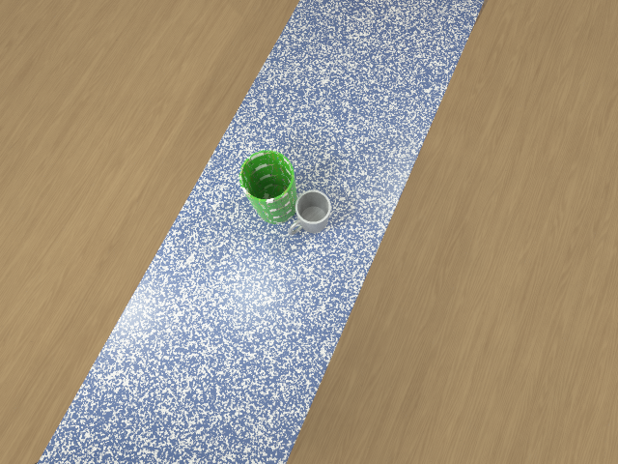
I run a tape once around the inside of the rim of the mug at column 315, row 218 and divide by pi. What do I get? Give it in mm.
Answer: 76 mm
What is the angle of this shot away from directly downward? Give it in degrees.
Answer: 14 degrees
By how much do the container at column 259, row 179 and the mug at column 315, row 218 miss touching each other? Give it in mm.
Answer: 7 mm
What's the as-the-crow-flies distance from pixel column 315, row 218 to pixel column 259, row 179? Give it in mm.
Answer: 180 mm
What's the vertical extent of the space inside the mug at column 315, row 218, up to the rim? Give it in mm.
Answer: 101 mm
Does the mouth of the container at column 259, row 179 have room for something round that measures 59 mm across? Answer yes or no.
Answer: yes
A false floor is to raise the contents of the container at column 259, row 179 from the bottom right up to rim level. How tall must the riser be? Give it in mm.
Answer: 196 mm
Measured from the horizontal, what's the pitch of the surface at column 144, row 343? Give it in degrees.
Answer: 0 degrees
